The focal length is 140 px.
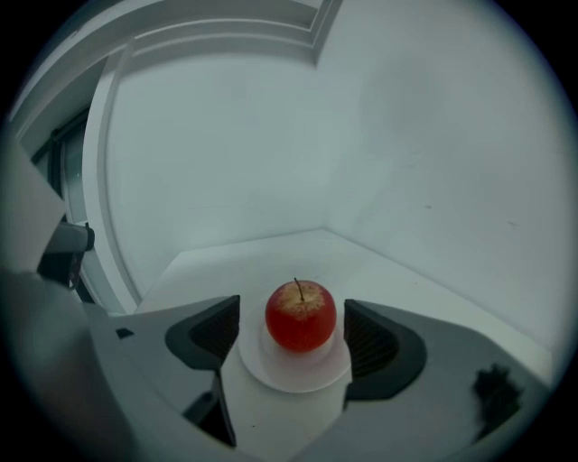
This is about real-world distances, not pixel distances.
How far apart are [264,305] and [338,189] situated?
18.55 inches

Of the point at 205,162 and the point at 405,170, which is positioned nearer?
the point at 405,170

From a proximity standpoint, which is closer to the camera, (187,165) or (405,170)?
(405,170)

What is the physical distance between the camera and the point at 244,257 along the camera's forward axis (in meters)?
0.388

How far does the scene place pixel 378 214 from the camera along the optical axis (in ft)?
1.176

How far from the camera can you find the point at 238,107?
1.257ft

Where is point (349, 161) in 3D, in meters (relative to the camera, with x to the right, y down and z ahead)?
(0.205, -0.241, 0.424)

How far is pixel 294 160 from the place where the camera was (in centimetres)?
51.9

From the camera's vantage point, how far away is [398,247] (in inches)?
12.24

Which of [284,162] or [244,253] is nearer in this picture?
[244,253]

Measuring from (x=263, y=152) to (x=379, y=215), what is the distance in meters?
0.452

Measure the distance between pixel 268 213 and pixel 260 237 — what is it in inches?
4.22

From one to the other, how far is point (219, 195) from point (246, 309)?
39.9 centimetres

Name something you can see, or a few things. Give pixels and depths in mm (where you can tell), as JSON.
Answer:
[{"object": "apple", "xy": [300, 316], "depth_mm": 115}, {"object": "small white plate", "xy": [287, 371]}]

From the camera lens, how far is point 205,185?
0.423 meters

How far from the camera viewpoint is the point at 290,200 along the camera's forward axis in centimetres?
56.1

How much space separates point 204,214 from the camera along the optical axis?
44.7 centimetres

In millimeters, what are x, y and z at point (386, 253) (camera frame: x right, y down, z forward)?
(282, 67, 350)
